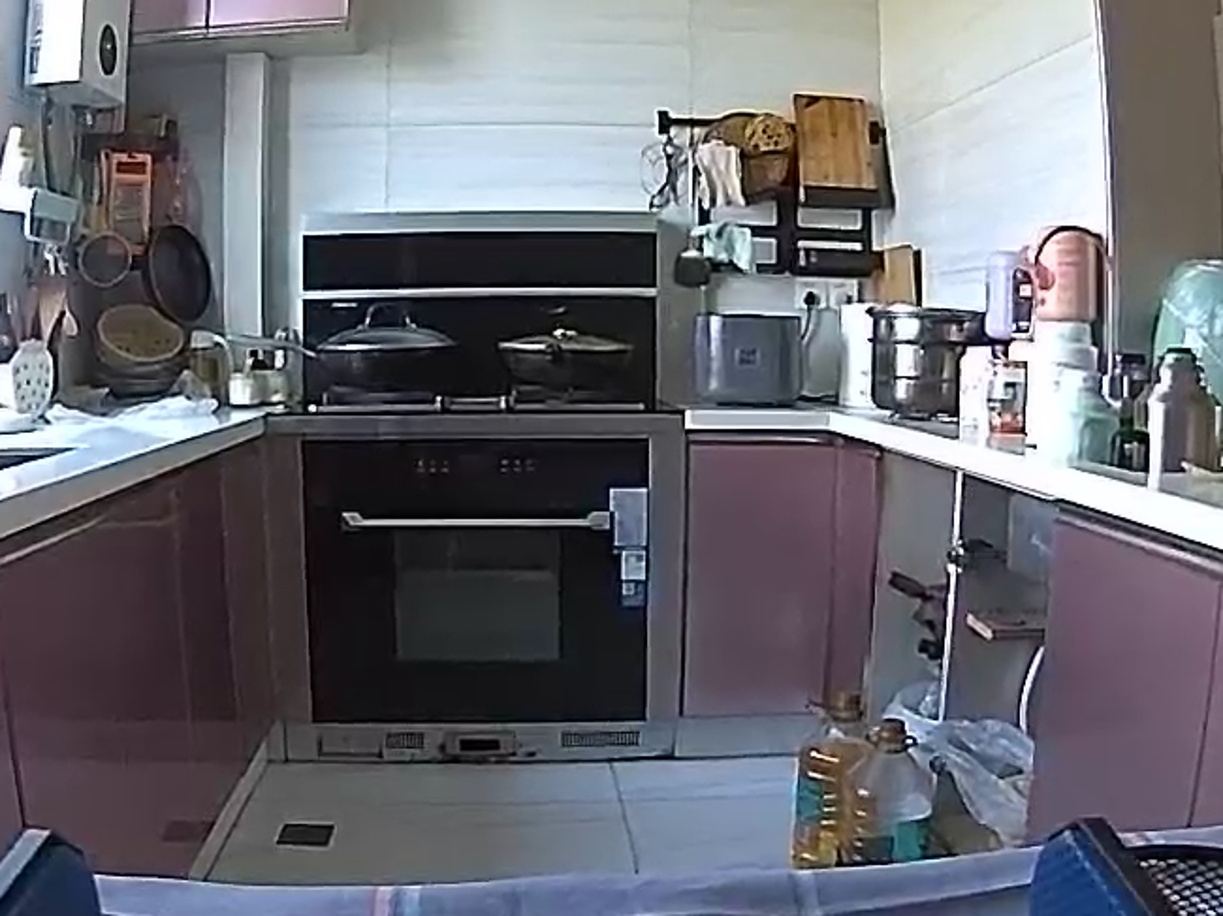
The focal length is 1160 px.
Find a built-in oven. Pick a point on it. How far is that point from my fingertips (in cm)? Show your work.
Where the fingertips would meet: pixel (558, 811), depth ≈ 13.1 cm
Built-in oven: pixel (492, 561), depth ≈ 253.2 cm
Ahead = object depth - fingertip depth = 253.2 - 13.1 = 240.1 cm
Right of the fingertips ≈ -15.0 cm
Down from the fingertips ≈ 7.9 cm
Distance = √(ahead² + right² + down²) = √(240.1² + (-15.0)² + 7.9²) = 240.7 cm
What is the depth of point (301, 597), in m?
2.515
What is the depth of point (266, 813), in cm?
229.2
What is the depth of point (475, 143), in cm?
293.9
